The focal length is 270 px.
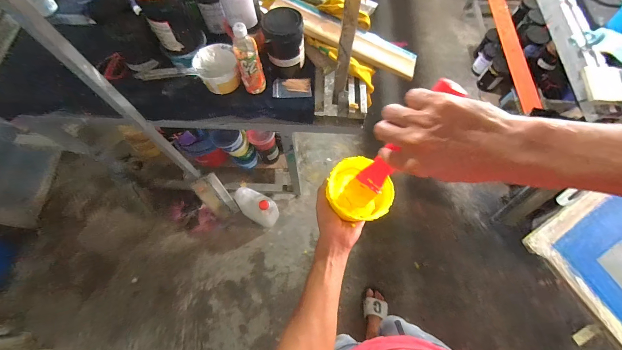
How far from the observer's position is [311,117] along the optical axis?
812 millimetres

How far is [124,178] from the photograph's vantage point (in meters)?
1.30

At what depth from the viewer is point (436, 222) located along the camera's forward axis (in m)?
1.41

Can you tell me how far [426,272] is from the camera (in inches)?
52.65

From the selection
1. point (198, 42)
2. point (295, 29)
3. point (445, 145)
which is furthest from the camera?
point (198, 42)

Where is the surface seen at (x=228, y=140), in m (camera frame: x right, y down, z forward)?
(-0.338, -0.139, 1.119)

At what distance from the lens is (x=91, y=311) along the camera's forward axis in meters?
1.25

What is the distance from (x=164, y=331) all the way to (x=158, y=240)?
415mm

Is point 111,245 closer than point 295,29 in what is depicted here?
No

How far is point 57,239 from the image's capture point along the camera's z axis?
1390 mm

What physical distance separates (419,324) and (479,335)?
251mm

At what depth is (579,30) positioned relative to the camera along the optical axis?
32.14 inches

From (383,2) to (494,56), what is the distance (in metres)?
0.98

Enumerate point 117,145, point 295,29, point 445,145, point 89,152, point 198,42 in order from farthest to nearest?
point 117,145, point 89,152, point 198,42, point 295,29, point 445,145

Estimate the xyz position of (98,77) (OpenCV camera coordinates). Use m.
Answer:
(-0.496, -0.228, 0.638)

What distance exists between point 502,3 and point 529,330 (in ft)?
4.82

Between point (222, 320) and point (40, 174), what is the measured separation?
113.4cm

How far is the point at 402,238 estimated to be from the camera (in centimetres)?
138.6

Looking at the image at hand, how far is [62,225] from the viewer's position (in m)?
1.41

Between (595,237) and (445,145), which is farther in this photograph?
(595,237)

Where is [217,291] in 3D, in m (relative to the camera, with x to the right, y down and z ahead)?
(-0.447, 0.557, 1.307)

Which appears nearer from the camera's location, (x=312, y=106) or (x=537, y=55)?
(x=312, y=106)

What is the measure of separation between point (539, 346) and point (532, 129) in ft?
4.90
